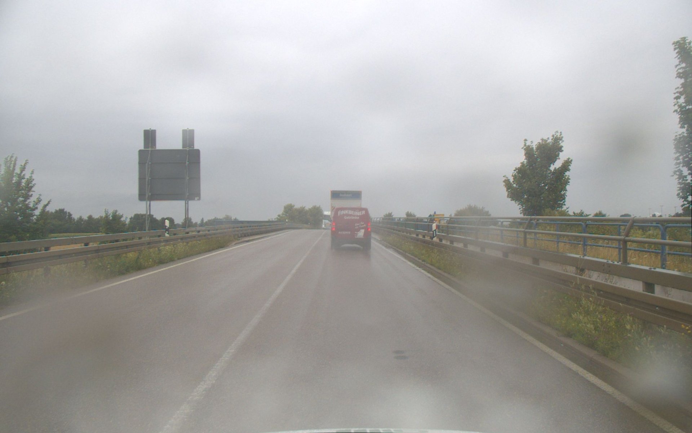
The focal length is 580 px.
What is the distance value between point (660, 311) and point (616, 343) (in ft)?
1.90

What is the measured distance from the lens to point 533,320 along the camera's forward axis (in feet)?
27.3

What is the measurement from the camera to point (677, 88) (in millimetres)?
15586

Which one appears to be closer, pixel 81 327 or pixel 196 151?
pixel 81 327

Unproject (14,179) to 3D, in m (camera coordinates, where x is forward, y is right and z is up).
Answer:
(25.78, -14.95, 1.42)

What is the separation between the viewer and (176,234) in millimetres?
22430

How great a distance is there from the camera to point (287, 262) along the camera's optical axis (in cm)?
1926

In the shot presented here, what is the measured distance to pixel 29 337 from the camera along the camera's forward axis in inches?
282

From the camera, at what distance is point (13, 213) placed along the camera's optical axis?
25740 millimetres

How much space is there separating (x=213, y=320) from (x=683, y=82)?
1322 centimetres

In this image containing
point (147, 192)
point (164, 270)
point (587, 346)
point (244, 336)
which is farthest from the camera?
point (147, 192)

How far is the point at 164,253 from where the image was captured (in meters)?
18.8

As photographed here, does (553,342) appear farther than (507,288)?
No

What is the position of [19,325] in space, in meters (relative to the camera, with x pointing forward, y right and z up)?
(7.92, -4.52, -1.46)

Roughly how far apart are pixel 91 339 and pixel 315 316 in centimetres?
314

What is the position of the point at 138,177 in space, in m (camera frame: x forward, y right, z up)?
(28.45, -10.44, 1.64)

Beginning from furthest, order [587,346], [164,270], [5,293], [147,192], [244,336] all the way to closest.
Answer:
[147,192] → [164,270] → [5,293] → [244,336] → [587,346]

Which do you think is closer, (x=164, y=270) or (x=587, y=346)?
(x=587, y=346)

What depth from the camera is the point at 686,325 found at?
18.8ft

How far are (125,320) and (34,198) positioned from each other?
21462 mm

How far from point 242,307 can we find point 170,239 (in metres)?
11.9

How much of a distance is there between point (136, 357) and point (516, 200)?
31773mm

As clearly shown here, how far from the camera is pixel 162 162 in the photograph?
93.3ft
